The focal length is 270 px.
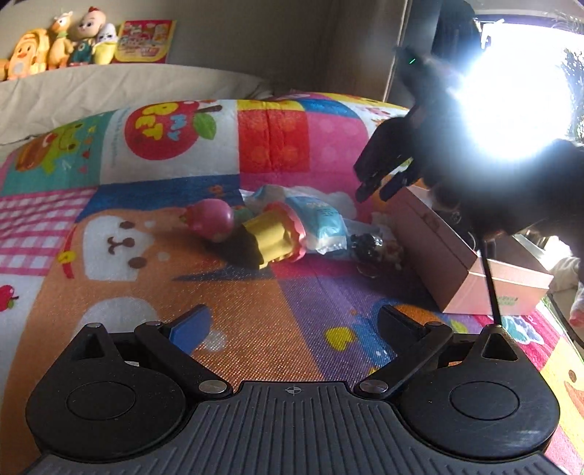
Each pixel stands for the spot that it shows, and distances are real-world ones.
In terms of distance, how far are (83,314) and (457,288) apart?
11.96 inches

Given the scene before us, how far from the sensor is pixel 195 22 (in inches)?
31.64

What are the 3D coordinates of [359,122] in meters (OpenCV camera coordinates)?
(0.105, -0.189, 0.398)

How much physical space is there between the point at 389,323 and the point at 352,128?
345 millimetres

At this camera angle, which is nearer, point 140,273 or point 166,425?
point 166,425

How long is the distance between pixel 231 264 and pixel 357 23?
89.0 cm

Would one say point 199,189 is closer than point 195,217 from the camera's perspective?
No

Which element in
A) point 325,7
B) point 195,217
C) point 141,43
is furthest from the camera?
point 325,7

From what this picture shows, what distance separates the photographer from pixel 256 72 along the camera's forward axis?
0.983 meters

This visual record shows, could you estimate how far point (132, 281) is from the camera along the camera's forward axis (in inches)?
7.00

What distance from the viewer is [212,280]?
206 millimetres

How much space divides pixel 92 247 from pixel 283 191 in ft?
0.627

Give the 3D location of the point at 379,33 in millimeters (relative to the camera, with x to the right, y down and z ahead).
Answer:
(252, -608, 601)

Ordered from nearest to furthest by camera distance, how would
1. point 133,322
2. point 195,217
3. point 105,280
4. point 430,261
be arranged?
1. point 133,322
2. point 105,280
3. point 195,217
4. point 430,261

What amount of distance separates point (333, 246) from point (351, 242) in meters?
0.051

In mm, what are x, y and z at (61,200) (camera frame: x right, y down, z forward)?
(-288, -51, 245)

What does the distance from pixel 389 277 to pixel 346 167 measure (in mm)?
190

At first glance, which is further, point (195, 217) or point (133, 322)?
point (195, 217)

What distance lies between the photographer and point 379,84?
0.671 m

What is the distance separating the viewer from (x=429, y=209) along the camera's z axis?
286 mm

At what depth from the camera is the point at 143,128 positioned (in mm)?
315

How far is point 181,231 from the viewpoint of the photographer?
25.1 cm

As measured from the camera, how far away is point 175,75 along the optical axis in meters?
0.758
